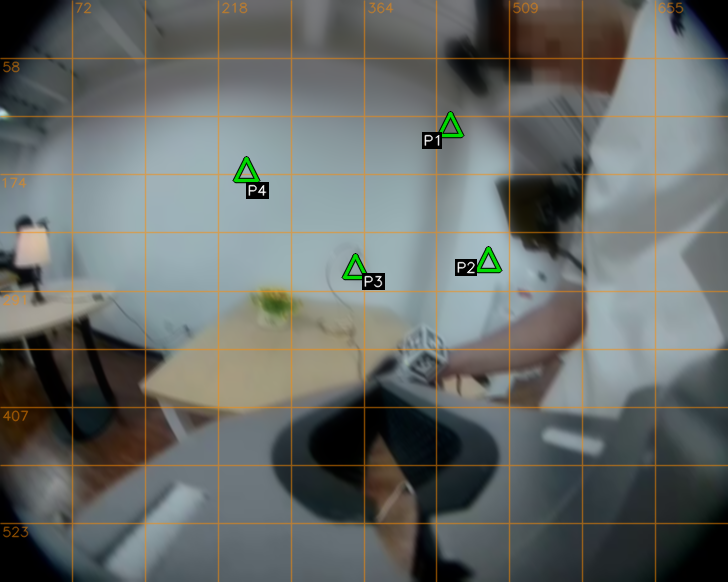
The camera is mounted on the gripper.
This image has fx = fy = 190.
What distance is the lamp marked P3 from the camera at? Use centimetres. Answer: 80.8 centimeters
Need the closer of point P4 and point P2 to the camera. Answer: Point P4
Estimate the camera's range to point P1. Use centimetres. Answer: 111.6 centimeters
